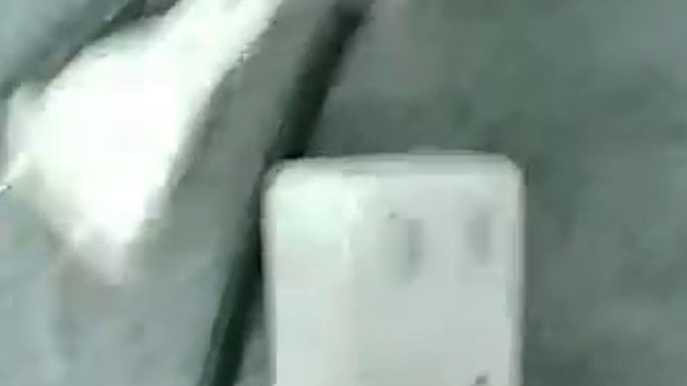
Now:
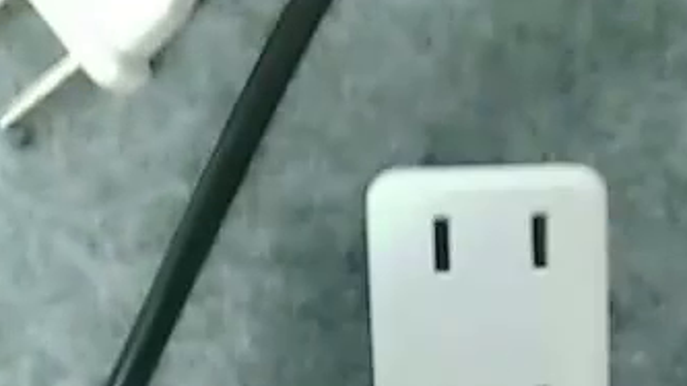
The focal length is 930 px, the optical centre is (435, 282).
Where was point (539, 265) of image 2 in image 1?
moved
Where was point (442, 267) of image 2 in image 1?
moved
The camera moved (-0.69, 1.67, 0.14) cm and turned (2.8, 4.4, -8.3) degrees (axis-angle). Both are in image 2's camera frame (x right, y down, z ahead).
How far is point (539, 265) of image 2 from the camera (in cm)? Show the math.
Match in image 1: it moved, so can't triangulate
Depth ~ 11.3 cm
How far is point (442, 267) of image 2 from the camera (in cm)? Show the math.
Match in image 1: it moved, so can't triangulate
Depth ~ 11.3 cm
